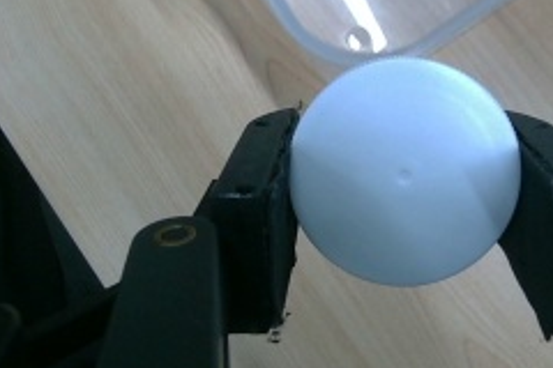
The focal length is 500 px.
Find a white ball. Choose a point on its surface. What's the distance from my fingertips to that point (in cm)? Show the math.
Where the fingertips would meet: pixel (391, 146), depth ≈ 11.2 cm
White ball: pixel (404, 146), depth ≈ 8.4 cm
Ahead = object depth − fingertip depth = 8.4 − 11.2 = -2.8 cm
Right of the fingertips ≈ 0.0 cm
Down from the fingertips ≈ -0.2 cm
Total distance = √(ahead² + right² + down²) = √((-2.8)² + 0.0² + (-0.2)²) = 2.8 cm
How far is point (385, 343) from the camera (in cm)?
25.0
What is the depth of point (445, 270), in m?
0.086
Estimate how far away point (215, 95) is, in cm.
26.3
